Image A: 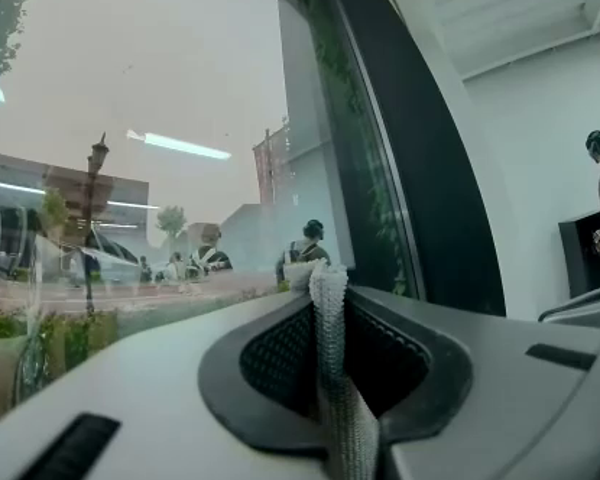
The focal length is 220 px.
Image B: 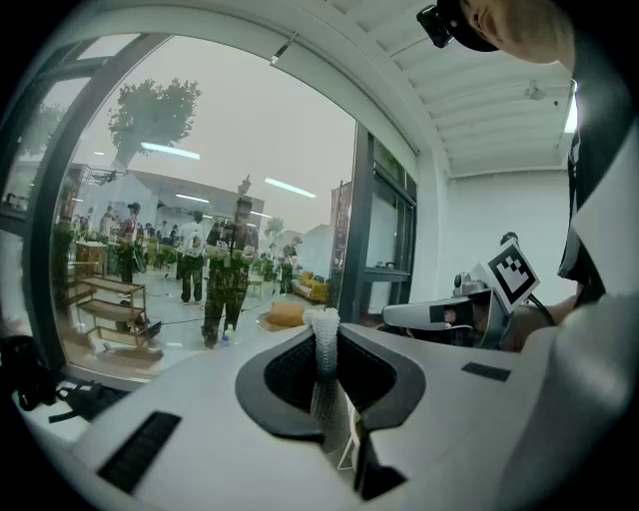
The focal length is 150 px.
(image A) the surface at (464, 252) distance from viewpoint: 11 inches
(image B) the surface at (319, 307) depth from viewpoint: 40 inches
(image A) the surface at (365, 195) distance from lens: 15 inches
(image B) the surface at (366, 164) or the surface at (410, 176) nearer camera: the surface at (366, 164)
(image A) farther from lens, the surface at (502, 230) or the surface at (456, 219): the surface at (502, 230)
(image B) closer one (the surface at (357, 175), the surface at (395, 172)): the surface at (357, 175)
